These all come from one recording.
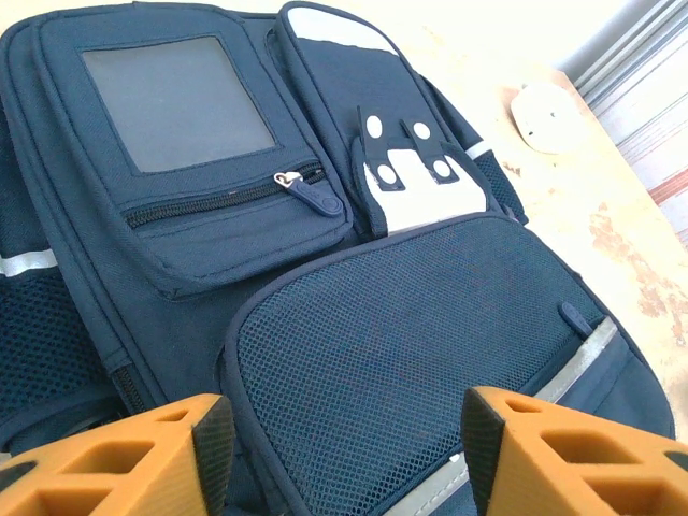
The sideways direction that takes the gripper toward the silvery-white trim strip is left.
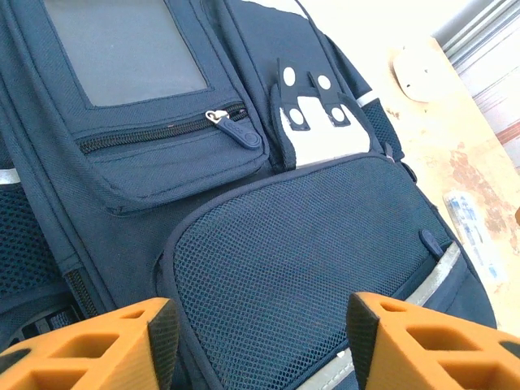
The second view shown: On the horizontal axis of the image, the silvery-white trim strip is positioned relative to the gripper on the right.
